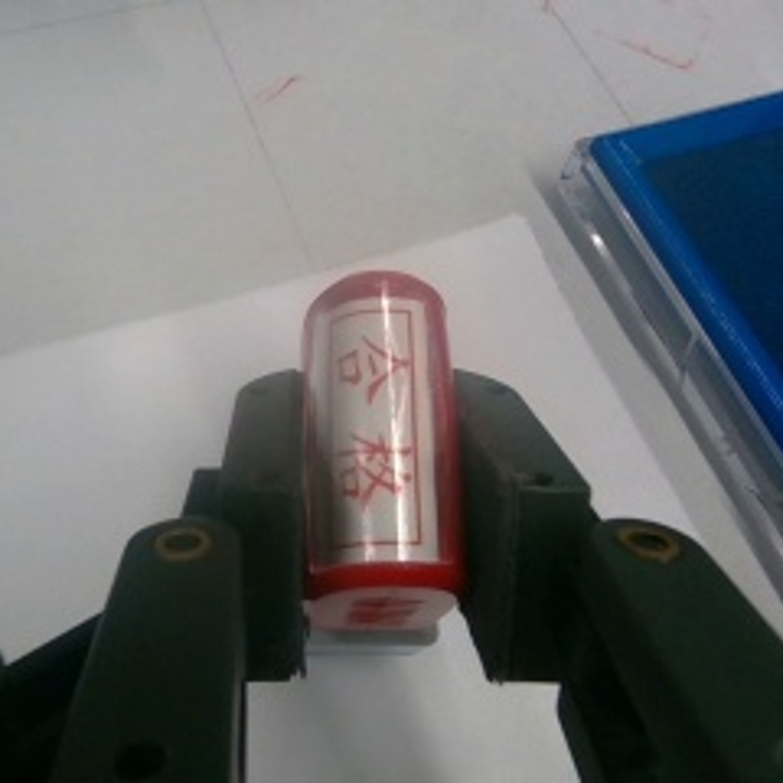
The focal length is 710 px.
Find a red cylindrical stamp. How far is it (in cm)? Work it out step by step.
Location: (380, 442)
Endpoints: (378, 272), (386, 630)
Apparent size = √((386 − 378)² + (630 − 272)²) = 358 px
Real size ≈ 4.7 cm
Depth = focal length × real size ÷ apparent size = 710 × 4.7 ÷ 358 = 9.3 cm
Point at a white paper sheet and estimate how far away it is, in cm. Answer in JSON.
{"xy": [44, 474], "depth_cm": 13.3}
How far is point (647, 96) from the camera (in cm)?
18.4
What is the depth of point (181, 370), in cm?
14.3
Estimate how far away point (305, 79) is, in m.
0.181
